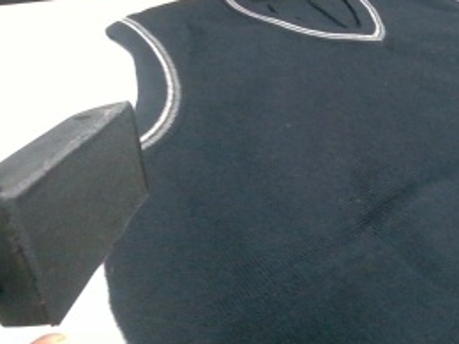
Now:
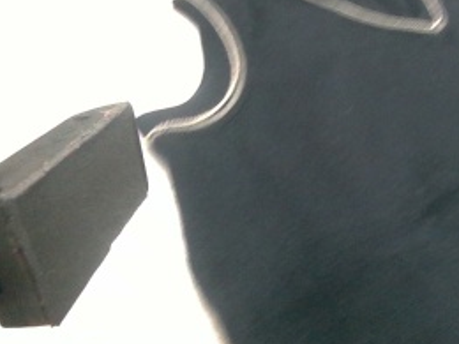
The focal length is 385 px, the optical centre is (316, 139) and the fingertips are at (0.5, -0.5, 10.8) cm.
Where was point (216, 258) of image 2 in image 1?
[141, 291]
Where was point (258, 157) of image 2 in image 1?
[192, 179]
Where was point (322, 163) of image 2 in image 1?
[259, 180]
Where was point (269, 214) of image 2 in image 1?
[201, 238]
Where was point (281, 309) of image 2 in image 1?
[211, 337]
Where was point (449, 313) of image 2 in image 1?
[387, 321]
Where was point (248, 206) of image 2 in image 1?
[179, 232]
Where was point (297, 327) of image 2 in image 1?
out of view
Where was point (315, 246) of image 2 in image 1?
[248, 266]
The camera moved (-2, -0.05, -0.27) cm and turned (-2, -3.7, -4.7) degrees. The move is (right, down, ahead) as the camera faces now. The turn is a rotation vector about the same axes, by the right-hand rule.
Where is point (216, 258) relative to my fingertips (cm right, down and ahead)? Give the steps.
In image 1: (141, 291)
Lens distortion: small
With the camera's turn undone = (141, 291) rotated by (2, 3.7, 4.7) degrees = (161, 259)
Disparity in x = 161 - 216 = -55 px
Pixels from centre = 161 - 316 = -155 px
Depth = (focal length · move right - pixels from centre · move ahead) / disparity = (385 · (-2) - (-155) · (-0.27)) / (-55) = (-770 - 41.85) / (-55) = -811.85 / (-55) = 14.8 cm
Right of the camera = (x - centre x) · depth / focal length = (216 - 316) · 14.8 / 385 = -3.8 cm
Down from the camera = (y - centre y) · depth / focal length = (258 - 139) · 14.8 / 385 = 4.6 cm
From the fingertips = (right, down, depth) - fingertips = (-3.8, 4.6, 14.8) - (0.5, -0.5, 10.8) = (-4.3, 5.1, 4.0) cm
Between the fingers? no
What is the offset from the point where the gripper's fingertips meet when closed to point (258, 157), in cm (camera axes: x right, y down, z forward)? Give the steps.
In image 1: (192, 179)
Lens distortion: small
With the camera's turn undone = (192, 179) rotated by (2, 3.7, 4.7) degrees = (217, 156)
Disparity in x = 217 - 258 = -41 px
Pixels from centre = 217 - 316 = -99 px
Depth = (focal length · move right - pixels from centre · move ahead) / disparity = (385 · (-2) - (-99) · (-0.27)) / (-41) = (-770 - 26.73) / (-41) = -796.73 / (-41) = 19.4 cm
Right of the camera = (x - centre x) · depth / focal length = (258 - 316) · 19.4 / 385 = -2.9 cm
Down from the camera = (y - centre y) · depth / focal length = (157 - 139) · 19.4 / 385 = 0.9 cm
From the fingertips = (right, down, depth) - fingertips = (-2.9, 0.9, 19.4) - (0.5, -0.5, 10.8) = (-3.4, 1.4, 8.6) cm
Between the fingers? no
